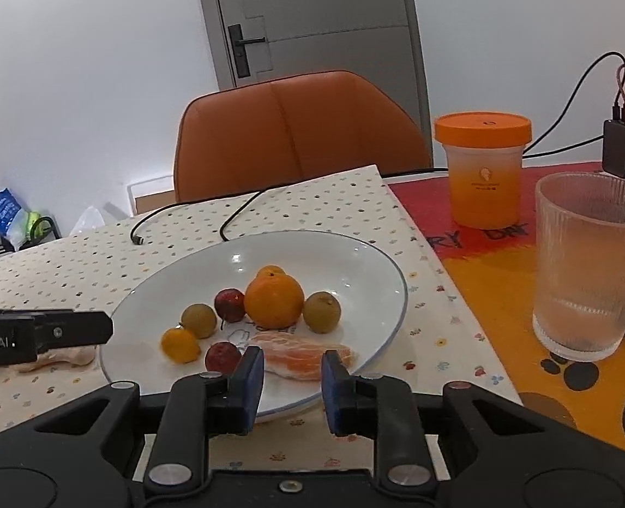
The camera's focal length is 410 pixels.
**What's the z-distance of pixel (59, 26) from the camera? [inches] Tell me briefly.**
Looks like 54.5in.

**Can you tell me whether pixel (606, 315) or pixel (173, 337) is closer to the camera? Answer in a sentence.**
It looks like pixel (606, 315) is nearer.

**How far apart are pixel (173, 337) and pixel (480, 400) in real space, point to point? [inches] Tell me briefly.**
Looks like 8.8in.

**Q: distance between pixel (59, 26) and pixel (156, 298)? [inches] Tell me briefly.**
Straight line: 72.2in.

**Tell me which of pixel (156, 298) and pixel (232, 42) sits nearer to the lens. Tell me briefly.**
Closer: pixel (156, 298)

